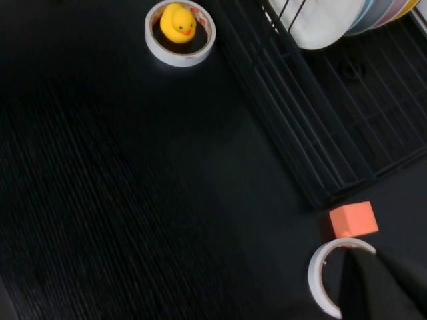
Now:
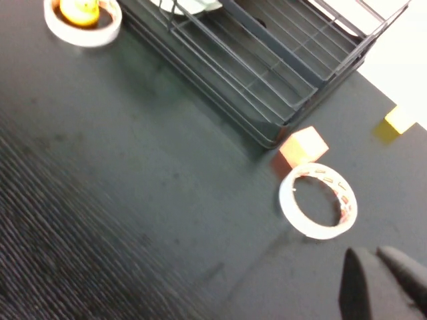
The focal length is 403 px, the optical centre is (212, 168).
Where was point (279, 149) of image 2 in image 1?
[329, 212]
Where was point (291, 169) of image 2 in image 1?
[333, 237]
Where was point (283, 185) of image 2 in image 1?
[318, 253]
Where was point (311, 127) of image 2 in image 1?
[367, 202]
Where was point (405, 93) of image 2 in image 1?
out of view
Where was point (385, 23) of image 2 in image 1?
out of view
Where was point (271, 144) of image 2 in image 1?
[320, 205]
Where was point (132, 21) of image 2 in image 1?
[224, 45]
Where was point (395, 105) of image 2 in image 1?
out of view
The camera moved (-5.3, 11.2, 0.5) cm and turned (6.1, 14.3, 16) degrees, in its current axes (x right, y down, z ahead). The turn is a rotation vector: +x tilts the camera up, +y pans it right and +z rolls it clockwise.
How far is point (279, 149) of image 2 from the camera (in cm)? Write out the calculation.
Same point in image 1: (329, 212)
Lens distortion: small
Corrected for the turn = (329, 212) rotated by (-6.1, -14.3, -16) degrees = (240, 233)
Disparity in y = 233 - 149 = 84 px
Pixels from centre = 233 - 168 = 65 px
Depth = (focal length * move down - pixels from centre * move ahead) / disparity = (403 * 11.2 - 65 * 0.5) / 84 = (4513.6 - 32.5) / 84 = 4481.1 / 84 = 53.3 cm
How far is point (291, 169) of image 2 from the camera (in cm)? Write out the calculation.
Same point in image 1: (333, 237)
Lens distortion: small
Corrected for the turn = (333, 237) rotated by (-6.1, -14.3, -16) degrees = (251, 256)
Disparity in y = 256 - 169 = 87 px
Pixels from centre = 256 - 168 = 88 px
Depth = (focal length * move down - pixels from centre * move ahead) / disparity = (403 * 11.2 - 88 * 0.5) / 87 = (4513.6 - 44) / 87 = 4469.6 / 87 = 51.4 cm
